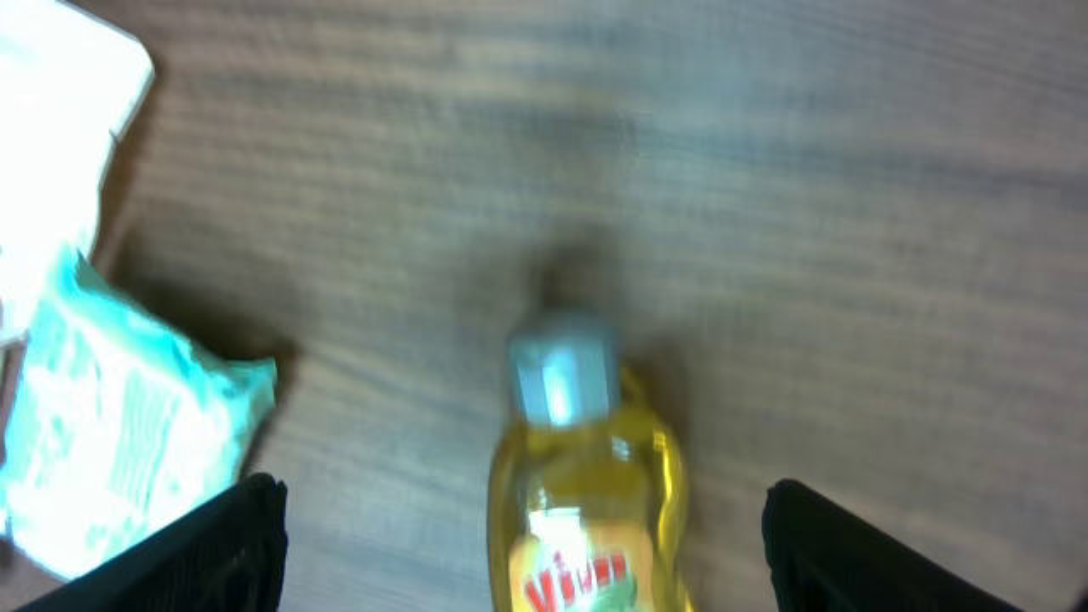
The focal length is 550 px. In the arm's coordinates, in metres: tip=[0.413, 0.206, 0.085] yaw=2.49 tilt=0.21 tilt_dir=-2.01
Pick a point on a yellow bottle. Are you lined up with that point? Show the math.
Yellow bottle: pixel (587, 495)
Going straight down, the gripper lands at: (548, 392)
Error right in the picture: about 0.011 m
Error up in the picture: about -0.026 m
Picture right, in the arm's axes = (cos(yaw), sin(yaw)) = (cos(2.49), sin(2.49)) = (-0.795, 0.606)
Picture up, in the arm's axes = (-sin(yaw), cos(yaw)) = (-0.606, -0.795)
Move = error right * picture right + error up * picture up = 0.011 * (-0.795, 0.606) + (-0.026) * (-0.606, -0.795) = (0.007, 0.027) m
New position = tip + move = (0.413, 0.206) + (0.007, 0.027) = (0.420, 0.233) m
Distance to move = sqrt(0.007^2 + 0.027^2) = 0.028 m
Lined up (within 0.02 m)? 0.028 >= 0.02, so no
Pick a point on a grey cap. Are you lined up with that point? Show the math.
Grey cap: pixel (565, 373)
Going straight down, the gripper lands at: (548, 392)
Error right in the picture: about 0.004 m
Error up in the picture: about 0.006 m
Picture right, in the arm's axes = (cos(yaw), sin(yaw)) = (cos(2.49), sin(2.49)) = (-0.795, 0.606)
Picture up, in the arm's axes = (-sin(yaw), cos(yaw)) = (-0.606, -0.795)
Move = error right * picture right + error up * picture up = 0.004 * (-0.795, 0.606) + 0.006 * (-0.606, -0.795) = (-0.007, -0.002) m
New position = tip + move = (0.413, 0.206) + (-0.007, -0.002) = (0.406, 0.204) m
Distance to move = sqrt((-0.007)^2 + (-0.002)^2) = 0.007 m
Lined up (within 0.02 m)? 0.007 < 0.02, so yes
